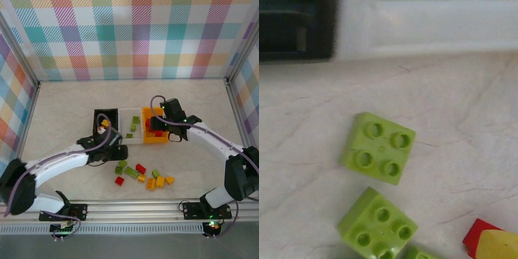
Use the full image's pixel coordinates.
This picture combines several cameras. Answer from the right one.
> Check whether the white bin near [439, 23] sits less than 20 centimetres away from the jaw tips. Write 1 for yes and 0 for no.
1
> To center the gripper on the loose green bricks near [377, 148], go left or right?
right
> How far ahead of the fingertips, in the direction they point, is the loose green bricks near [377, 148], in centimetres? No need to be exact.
7 centimetres
